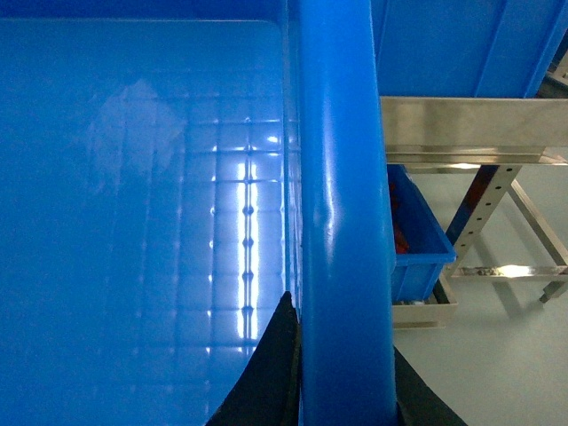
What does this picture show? It shows a close-up of a large shiny blue object with dark tips in front of it at the bottom and a metal frame behind it on the right.
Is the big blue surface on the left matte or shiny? It is shiny, with light reflecting off it.
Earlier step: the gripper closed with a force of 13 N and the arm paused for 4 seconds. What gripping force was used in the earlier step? 13 N
Is the spot at (193, 299) farther from the camera than the steel rail at (470, 129), or is it the other way around? The steel rail at (470, 129)
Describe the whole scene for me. A large, glossy blue surface fills the left side and middle of the view, with a rounded edge running from top to bottom and dark pointed shapes at the bottom. To the right, behind it, there are metal bars and more blue parts above a plain grey-green surface.
Please report how much more distance separates the camera from the spot at (208, 42) than from the spot at (202, 315). 1.7 inches
